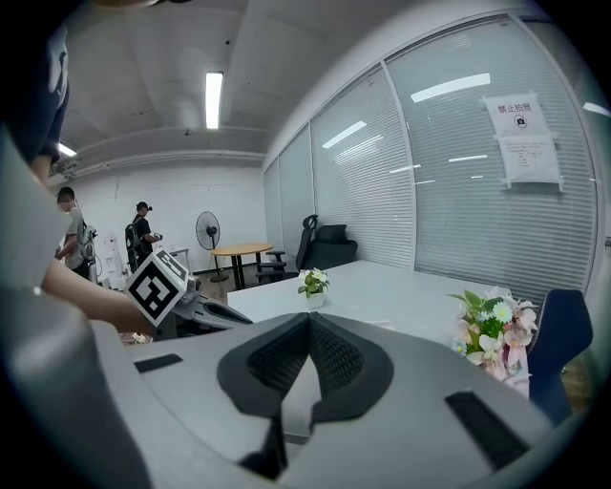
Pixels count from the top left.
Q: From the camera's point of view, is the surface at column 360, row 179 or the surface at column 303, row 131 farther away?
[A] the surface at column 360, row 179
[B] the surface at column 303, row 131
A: B
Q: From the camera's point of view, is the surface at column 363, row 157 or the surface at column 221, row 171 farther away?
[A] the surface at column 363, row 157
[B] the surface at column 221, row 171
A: B
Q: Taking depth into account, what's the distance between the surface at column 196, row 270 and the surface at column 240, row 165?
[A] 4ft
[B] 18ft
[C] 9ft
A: C
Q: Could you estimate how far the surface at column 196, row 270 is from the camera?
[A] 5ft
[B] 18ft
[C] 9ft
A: C
